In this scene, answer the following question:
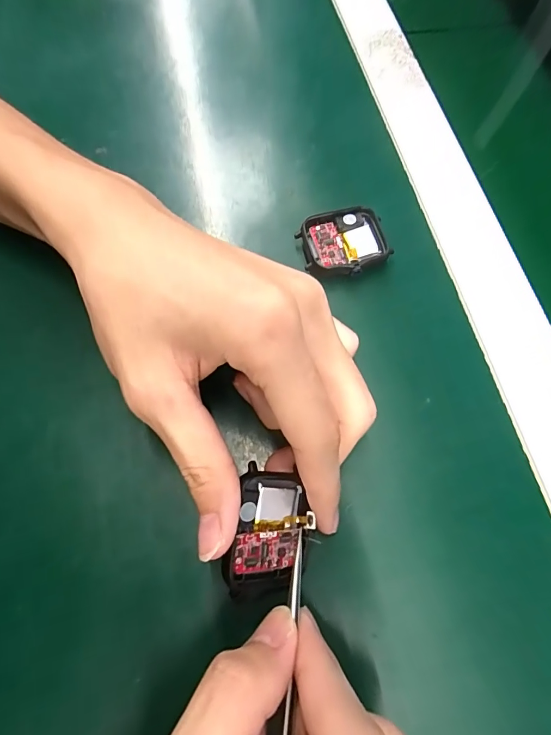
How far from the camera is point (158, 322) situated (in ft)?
0.460

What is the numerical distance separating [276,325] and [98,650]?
0.489ft

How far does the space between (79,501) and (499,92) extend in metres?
0.930

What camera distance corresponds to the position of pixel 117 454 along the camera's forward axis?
190 millimetres

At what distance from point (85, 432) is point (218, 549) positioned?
9.5 cm

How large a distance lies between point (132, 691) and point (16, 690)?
0.148 feet

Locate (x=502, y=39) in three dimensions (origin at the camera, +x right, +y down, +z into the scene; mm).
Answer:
(369, -532, 654)

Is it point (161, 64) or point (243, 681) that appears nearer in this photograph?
point (243, 681)

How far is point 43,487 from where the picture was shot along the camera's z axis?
18.3 centimetres

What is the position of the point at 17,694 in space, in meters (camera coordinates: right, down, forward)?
(-0.099, 0.126, 0.155)

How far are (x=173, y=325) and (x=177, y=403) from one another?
1.14 inches

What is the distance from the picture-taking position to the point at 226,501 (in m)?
0.144

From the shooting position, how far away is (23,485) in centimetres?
18.3

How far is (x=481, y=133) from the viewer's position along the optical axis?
81.5 cm

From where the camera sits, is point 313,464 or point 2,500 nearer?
point 313,464

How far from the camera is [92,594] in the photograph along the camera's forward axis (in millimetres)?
169

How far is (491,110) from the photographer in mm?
770

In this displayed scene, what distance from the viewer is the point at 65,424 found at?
7.70 inches

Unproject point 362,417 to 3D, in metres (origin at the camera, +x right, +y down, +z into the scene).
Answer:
(0.034, 0.020, 0.158)

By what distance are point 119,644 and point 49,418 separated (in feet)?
0.344

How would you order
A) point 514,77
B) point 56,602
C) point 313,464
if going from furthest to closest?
1. point 514,77
2. point 56,602
3. point 313,464

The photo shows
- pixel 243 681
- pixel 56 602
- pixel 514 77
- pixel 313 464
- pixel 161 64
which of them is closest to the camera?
pixel 243 681

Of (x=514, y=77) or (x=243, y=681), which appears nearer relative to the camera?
(x=243, y=681)
